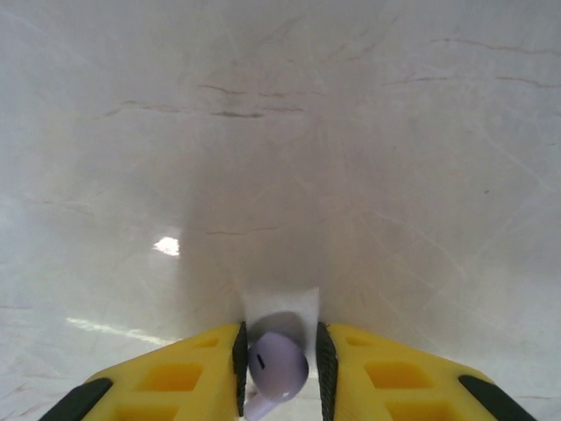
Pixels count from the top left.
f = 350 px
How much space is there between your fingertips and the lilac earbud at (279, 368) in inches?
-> 0.4 inches
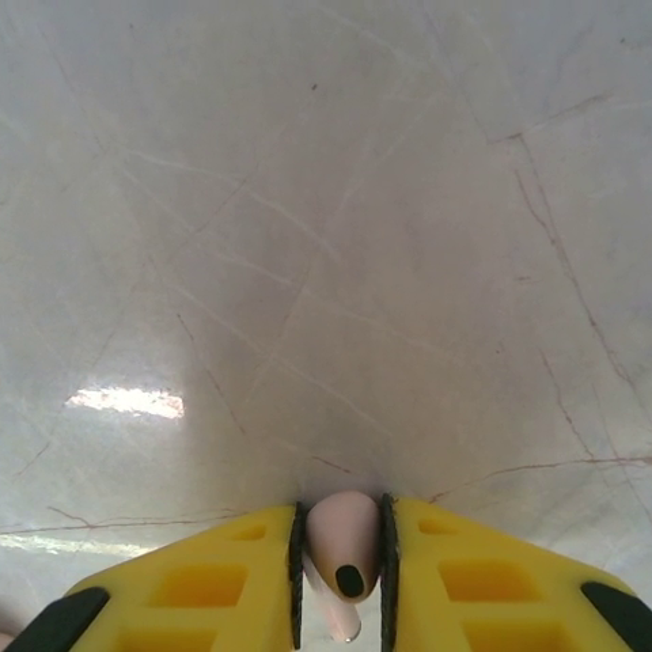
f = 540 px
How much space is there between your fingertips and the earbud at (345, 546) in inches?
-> 0.4 inches
